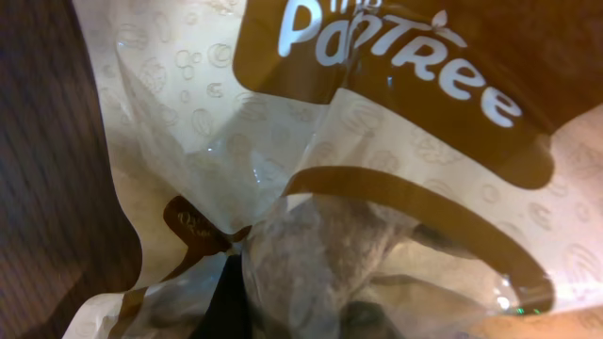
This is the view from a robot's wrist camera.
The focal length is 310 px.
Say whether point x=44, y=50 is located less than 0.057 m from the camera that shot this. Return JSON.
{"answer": false}
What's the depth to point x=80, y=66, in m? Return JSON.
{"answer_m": 0.082}
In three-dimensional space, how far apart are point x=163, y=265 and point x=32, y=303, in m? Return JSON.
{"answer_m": 0.053}
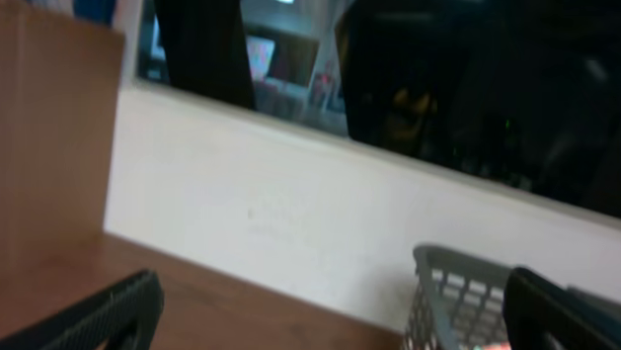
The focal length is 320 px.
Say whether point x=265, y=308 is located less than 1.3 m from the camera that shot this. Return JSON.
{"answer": true}
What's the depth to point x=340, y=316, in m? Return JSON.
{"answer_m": 0.719}
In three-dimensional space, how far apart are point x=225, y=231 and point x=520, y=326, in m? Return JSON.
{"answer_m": 0.709}
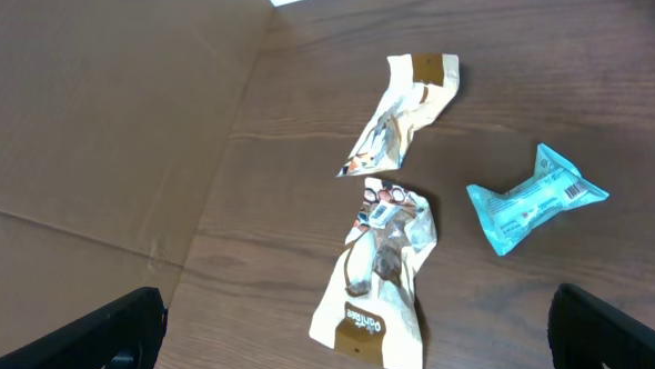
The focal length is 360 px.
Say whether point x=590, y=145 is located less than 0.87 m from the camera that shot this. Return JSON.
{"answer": true}
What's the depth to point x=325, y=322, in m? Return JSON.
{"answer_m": 0.459}
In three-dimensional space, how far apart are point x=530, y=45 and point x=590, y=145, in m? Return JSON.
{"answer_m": 0.173}
